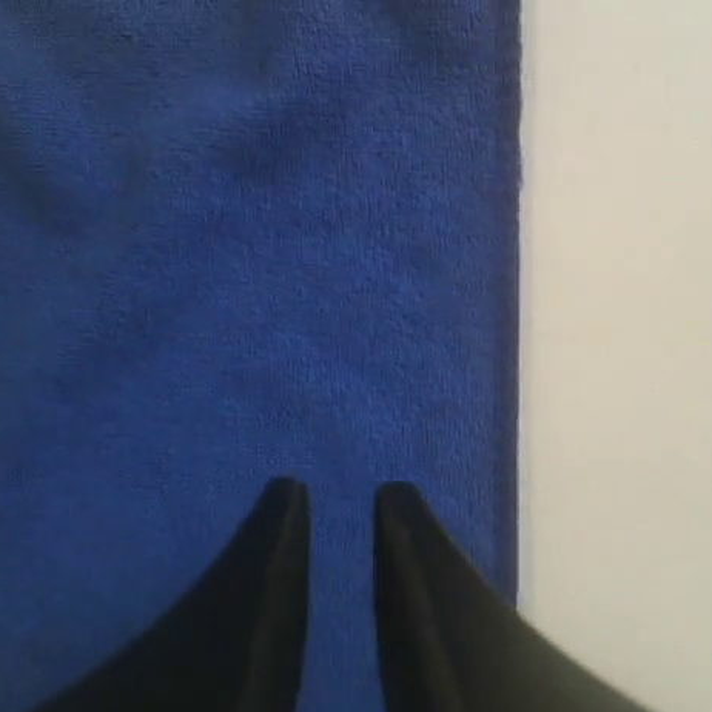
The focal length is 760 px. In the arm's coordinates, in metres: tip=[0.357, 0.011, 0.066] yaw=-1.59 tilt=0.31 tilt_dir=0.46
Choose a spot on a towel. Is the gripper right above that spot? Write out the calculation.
Towel: pixel (156, 278)
Where the gripper would land: (367, 452)
Gap right in the image ≈ -0.052 m
Gap up in the image ≈ 0.039 m
Image right, in the arm's axes = (cos(yaw), sin(yaw)) = (cos(-1.59), sin(-1.59)) = (-0.019, -1.000)
Image up, in the arm's axes = (-sin(yaw), cos(yaw)) = (1.000, -0.019)
Move = gap right × image right + gap up × image up = -0.052 × (-0.019, -1.000) + 0.039 × (1.000, -0.019) = (0.040, 0.051) m
Goal = tip + move = (0.357, 0.011) + (0.040, 0.051) = (0.397, 0.062) m
Distance to move = √(0.040² + 0.051²) = 0.065 m
Lined up (within 0.02 m)? 0.065 ≥ 0.02, so no
